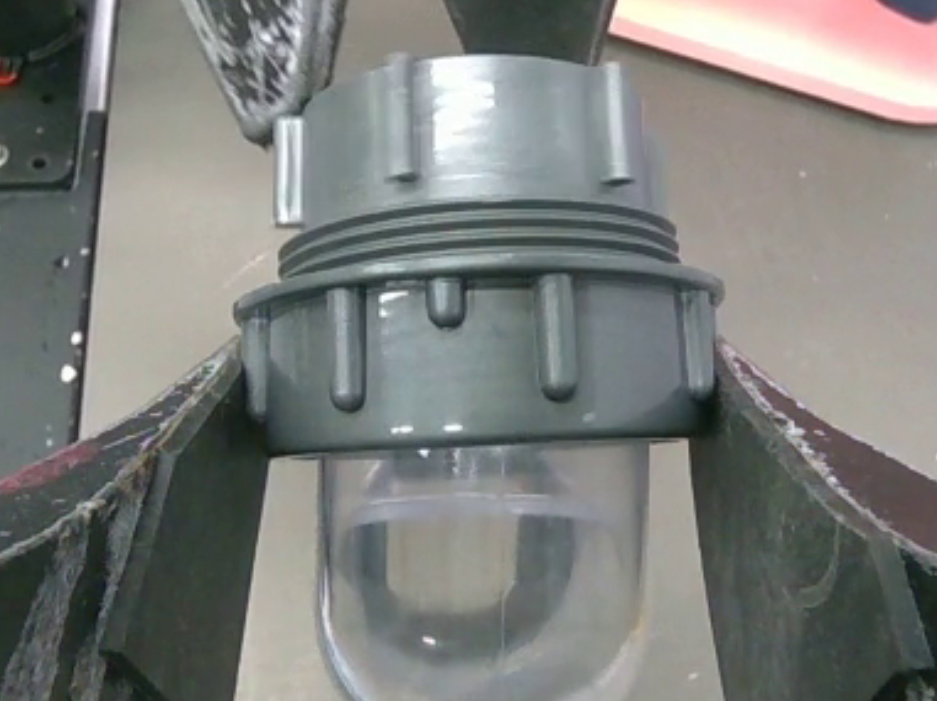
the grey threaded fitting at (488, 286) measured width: 2.0 inches
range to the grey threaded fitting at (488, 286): 4.4 inches
